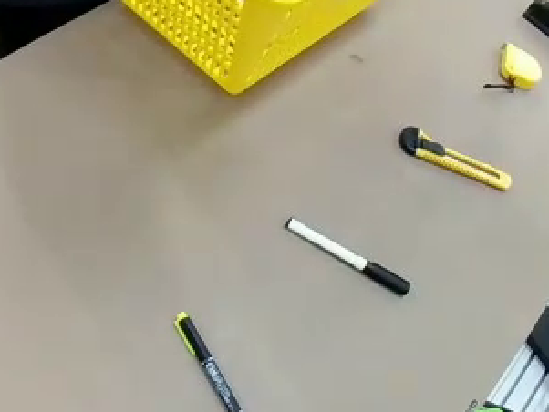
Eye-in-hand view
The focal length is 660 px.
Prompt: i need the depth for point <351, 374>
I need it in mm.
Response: Around 584 mm.

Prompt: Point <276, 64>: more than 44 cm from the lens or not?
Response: Yes

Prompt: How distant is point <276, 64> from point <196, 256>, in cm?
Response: I'd say 24.2 cm.

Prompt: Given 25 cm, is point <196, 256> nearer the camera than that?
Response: No

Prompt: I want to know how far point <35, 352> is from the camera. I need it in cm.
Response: That's 51.4 cm.

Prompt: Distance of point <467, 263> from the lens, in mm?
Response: Somewhere near 685 mm.

